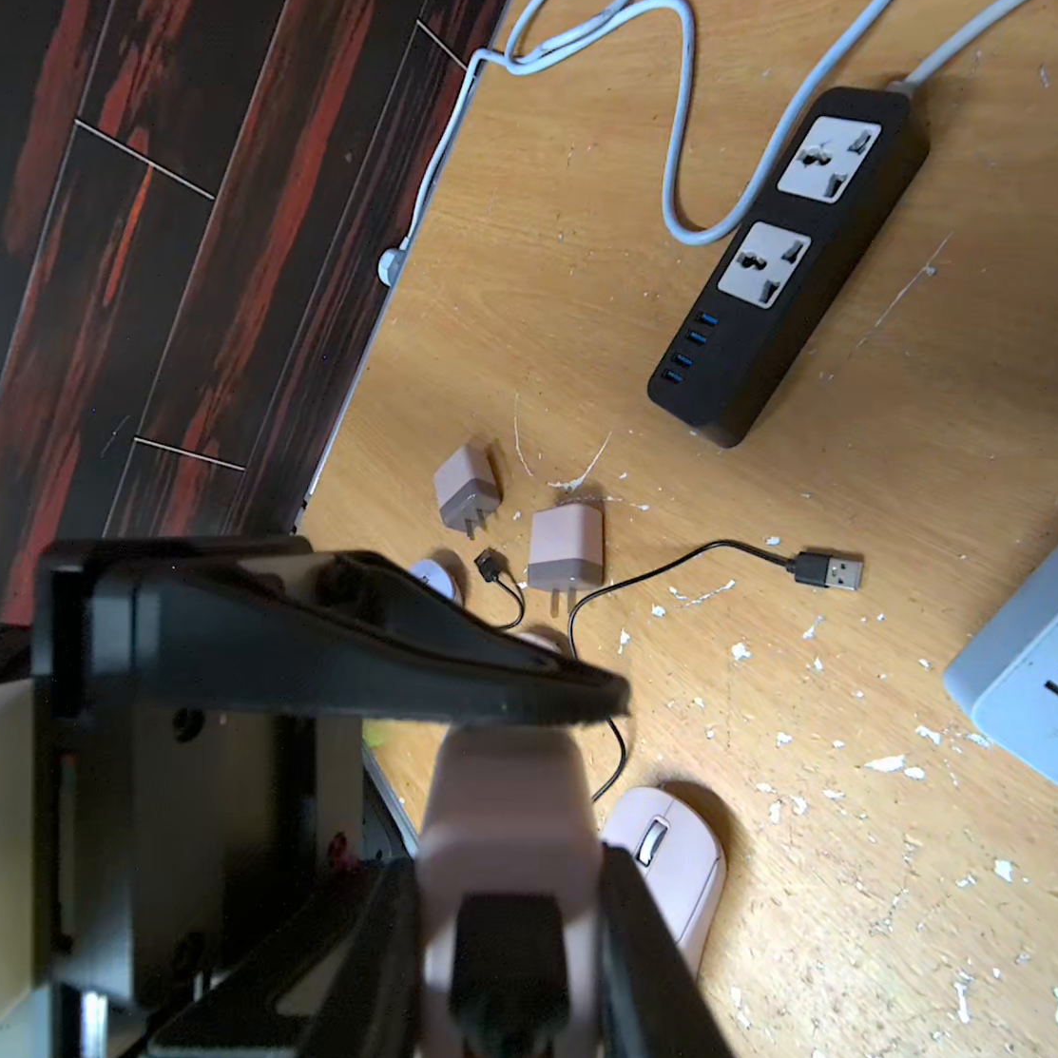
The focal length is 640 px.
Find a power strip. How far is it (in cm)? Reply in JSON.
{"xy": [834, 186], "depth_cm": 29.1}
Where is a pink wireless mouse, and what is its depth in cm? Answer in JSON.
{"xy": [657, 828], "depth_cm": 29.9}
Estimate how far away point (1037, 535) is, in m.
0.240
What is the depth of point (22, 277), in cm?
52.5
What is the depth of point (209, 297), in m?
0.610
